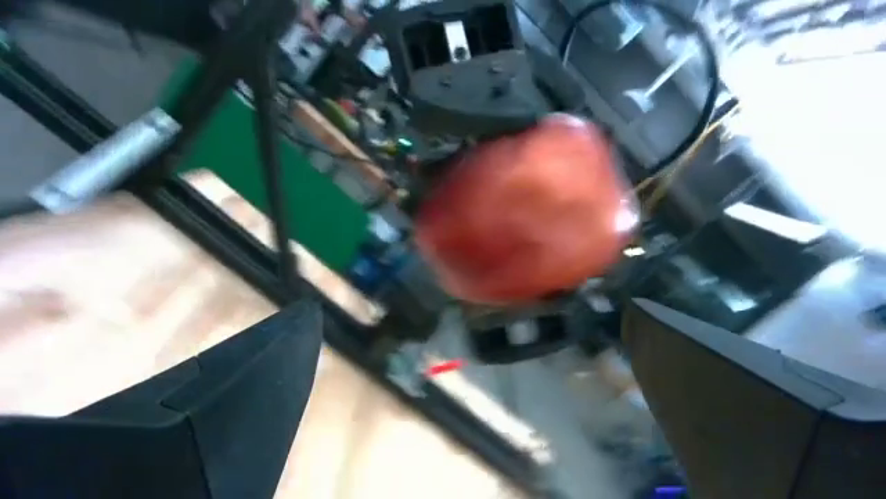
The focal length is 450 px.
1. Figure out whether the apple seen at (519, 230) lies left or right of the hand.
[1] right [2] left
1
2. What's the depth of the apple seen at (519, 230) in this frame?
[1] 14.6 centimetres [2] 7.7 centimetres
1
